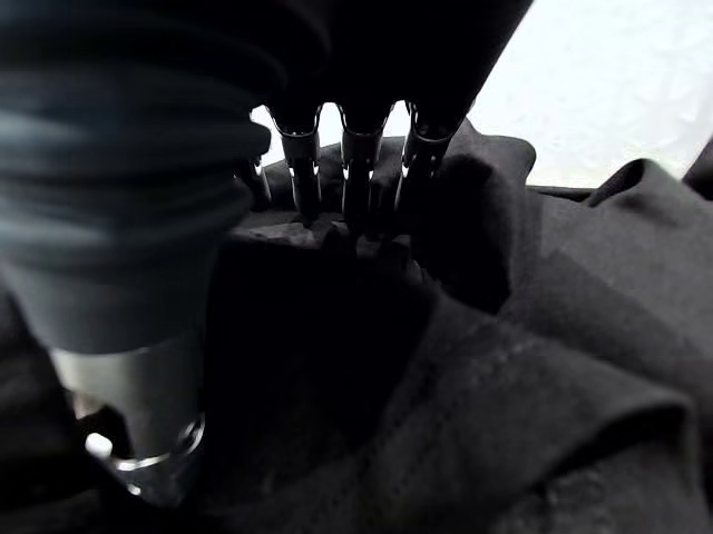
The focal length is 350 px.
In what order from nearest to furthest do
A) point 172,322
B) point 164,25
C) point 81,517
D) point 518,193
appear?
point 164,25 → point 172,322 → point 81,517 → point 518,193

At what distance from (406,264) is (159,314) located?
7.8 centimetres

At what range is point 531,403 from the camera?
2.72 inches

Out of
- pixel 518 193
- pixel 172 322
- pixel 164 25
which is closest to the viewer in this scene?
pixel 164 25

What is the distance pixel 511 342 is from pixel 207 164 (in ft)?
0.246

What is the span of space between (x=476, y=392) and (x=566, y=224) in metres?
0.105

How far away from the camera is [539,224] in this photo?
14.2 cm

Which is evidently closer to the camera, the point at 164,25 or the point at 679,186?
the point at 164,25

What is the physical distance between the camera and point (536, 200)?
15.1cm

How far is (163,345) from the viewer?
0.070 metres

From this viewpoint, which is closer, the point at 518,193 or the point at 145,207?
the point at 145,207

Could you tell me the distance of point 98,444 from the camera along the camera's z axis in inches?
2.96

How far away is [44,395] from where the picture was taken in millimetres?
104

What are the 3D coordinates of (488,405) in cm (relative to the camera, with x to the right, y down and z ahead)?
(3.1, 2.5, 7.2)

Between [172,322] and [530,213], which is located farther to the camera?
[530,213]

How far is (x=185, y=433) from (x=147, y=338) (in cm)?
2.9

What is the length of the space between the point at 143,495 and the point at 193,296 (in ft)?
0.185

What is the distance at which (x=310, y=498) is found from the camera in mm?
79

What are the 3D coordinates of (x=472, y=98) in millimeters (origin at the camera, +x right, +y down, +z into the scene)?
(32, -44, 82)

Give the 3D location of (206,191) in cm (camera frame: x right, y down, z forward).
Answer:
(-2.3, -1.7, 6.2)

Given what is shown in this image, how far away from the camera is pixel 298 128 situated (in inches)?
3.79

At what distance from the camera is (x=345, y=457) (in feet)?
0.266
